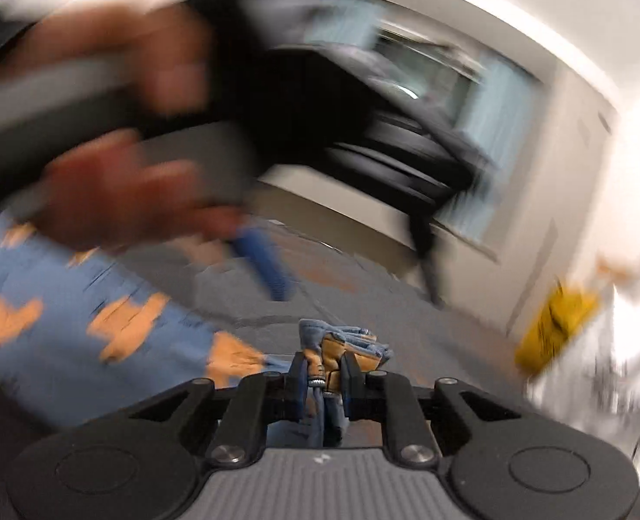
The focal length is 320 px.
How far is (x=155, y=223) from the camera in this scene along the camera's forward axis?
102 mm

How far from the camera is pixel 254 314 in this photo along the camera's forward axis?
0.378 metres

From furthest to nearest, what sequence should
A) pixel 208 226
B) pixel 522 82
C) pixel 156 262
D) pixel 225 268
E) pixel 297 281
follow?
pixel 522 82 > pixel 297 281 > pixel 225 268 > pixel 156 262 > pixel 208 226

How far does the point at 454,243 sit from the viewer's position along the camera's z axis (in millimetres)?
1729

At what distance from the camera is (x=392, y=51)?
2.206m

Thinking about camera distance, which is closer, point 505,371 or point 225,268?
point 225,268

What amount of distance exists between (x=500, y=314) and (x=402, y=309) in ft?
4.443

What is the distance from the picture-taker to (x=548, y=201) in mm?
1640

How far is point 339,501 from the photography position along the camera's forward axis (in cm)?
4.5

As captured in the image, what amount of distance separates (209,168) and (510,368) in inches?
32.16

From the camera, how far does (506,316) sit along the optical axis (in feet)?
5.748

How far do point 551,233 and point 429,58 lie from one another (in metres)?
1.644

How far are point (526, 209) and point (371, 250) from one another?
106.8 cm

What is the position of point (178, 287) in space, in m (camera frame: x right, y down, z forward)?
(-0.166, 0.030, 0.353)

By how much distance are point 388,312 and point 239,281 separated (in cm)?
35.2

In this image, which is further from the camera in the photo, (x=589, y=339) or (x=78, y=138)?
(x=589, y=339)

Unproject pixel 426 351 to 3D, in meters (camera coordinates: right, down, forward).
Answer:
(0.188, 0.159, 0.532)

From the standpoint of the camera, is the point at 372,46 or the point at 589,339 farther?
the point at 372,46

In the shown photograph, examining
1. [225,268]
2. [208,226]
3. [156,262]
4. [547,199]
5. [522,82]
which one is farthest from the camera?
[522,82]

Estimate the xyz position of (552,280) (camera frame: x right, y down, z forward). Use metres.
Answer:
(1.502, 0.099, 1.695)

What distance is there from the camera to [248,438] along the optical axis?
2.29 inches

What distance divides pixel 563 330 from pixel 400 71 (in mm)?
2355

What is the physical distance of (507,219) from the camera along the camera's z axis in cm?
178.9
